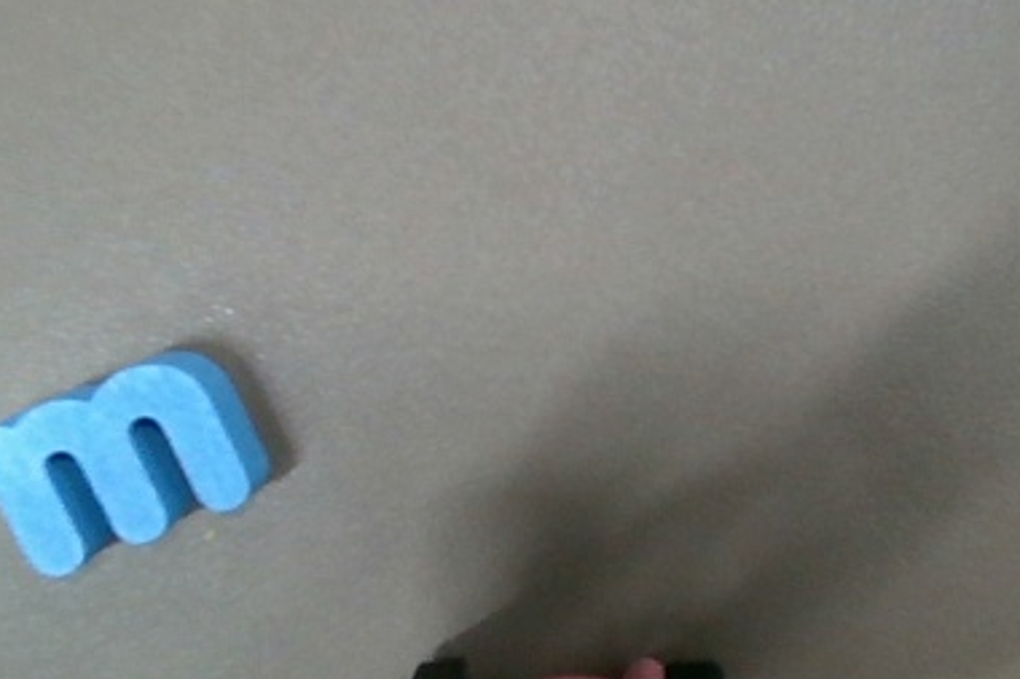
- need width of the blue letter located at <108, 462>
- I'd estimate 0.023m.
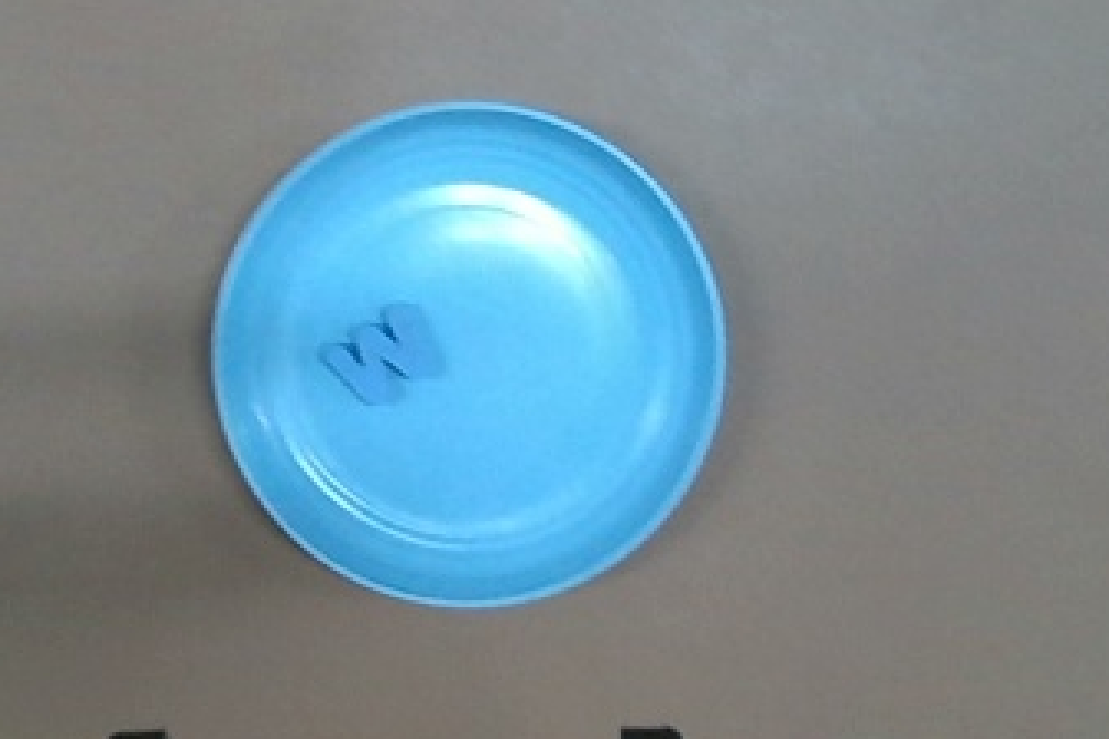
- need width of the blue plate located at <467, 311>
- I'd estimate 0.199m.
